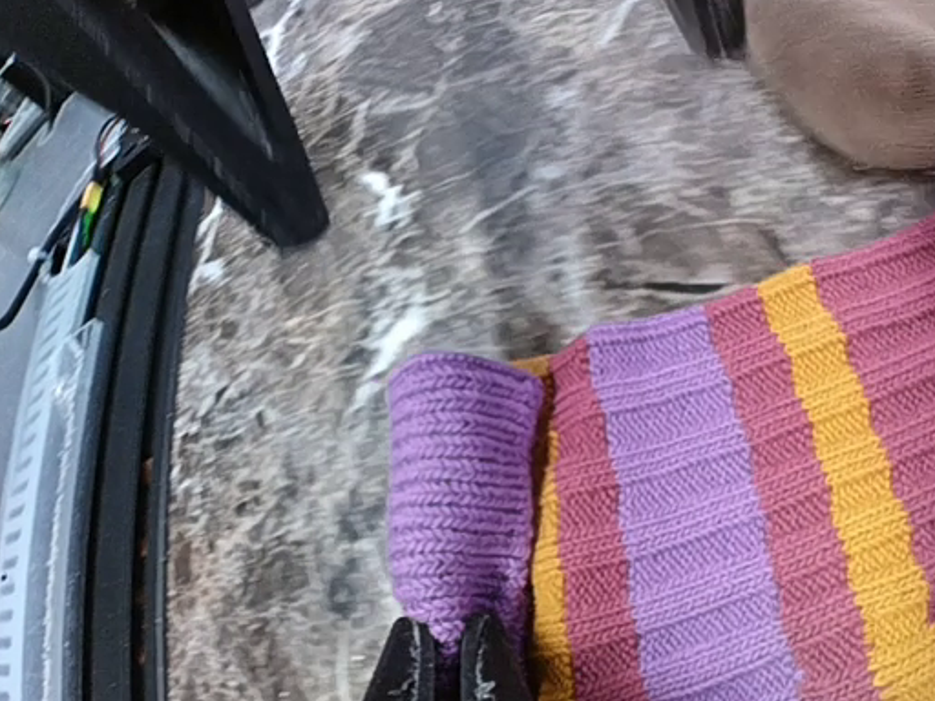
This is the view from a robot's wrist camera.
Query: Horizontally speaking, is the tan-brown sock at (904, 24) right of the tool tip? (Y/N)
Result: Y
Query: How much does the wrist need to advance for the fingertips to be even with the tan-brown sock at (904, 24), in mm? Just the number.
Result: 40
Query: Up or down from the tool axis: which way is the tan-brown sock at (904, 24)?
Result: up
